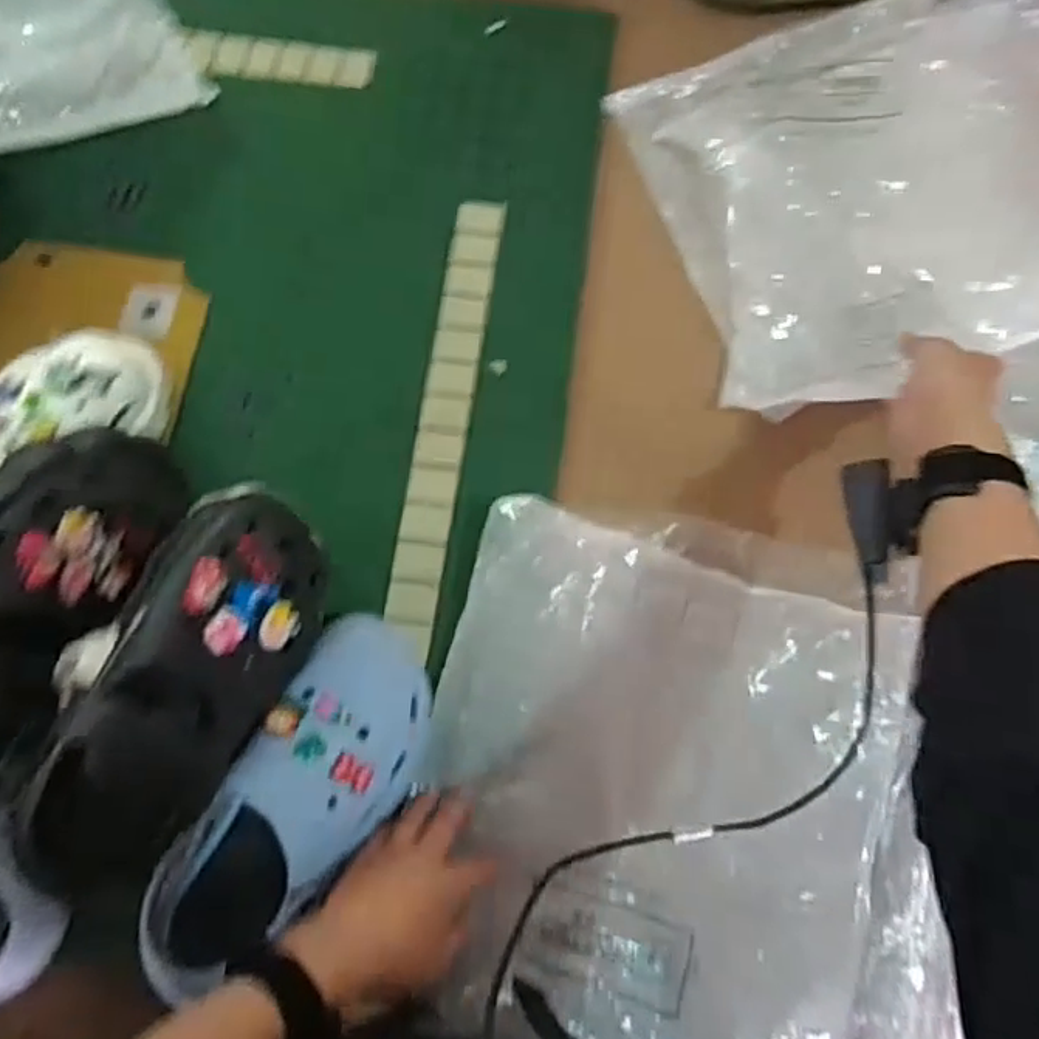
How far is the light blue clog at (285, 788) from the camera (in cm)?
56.8
